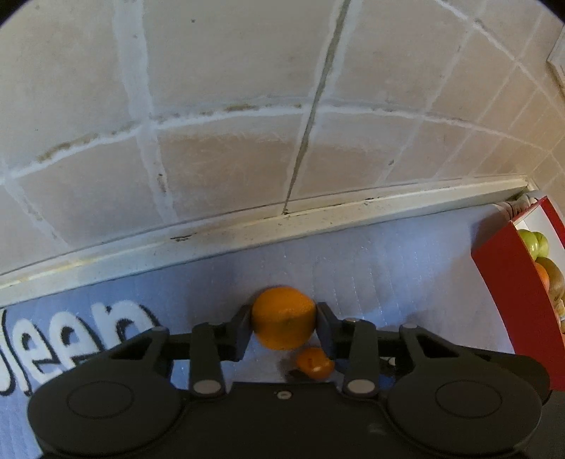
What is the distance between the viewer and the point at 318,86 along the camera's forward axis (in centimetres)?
9.9

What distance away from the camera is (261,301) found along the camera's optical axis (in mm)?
142

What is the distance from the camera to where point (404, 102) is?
0.119 m

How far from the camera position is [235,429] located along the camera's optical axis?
0.150 feet

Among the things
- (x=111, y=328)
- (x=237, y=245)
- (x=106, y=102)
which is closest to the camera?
(x=106, y=102)

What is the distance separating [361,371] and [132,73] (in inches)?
4.70

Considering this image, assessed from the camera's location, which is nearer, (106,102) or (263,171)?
(106,102)

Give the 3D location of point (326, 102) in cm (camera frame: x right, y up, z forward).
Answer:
(2.0, 6.6, 10.8)

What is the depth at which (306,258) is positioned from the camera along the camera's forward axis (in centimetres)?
17.9

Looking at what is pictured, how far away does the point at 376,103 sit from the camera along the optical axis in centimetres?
11.6

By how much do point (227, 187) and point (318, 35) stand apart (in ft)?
0.298

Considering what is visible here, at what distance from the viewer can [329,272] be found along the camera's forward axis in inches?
7.09

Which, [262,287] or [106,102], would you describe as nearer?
[106,102]

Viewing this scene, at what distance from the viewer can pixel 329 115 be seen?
0.381 feet

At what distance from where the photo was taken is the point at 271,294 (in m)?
0.145

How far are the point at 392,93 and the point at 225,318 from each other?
0.520 feet

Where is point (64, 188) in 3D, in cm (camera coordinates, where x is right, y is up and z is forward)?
(-10.2, 2.7, 9.0)

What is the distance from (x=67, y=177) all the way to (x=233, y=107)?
0.269ft

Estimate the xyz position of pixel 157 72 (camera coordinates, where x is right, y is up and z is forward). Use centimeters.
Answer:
(-4.3, 6.0, 6.9)

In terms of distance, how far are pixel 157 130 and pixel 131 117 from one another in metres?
0.013

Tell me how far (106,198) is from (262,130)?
0.276 feet

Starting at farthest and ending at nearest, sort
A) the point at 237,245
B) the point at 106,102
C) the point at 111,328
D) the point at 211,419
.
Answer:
the point at 237,245 → the point at 111,328 → the point at 106,102 → the point at 211,419
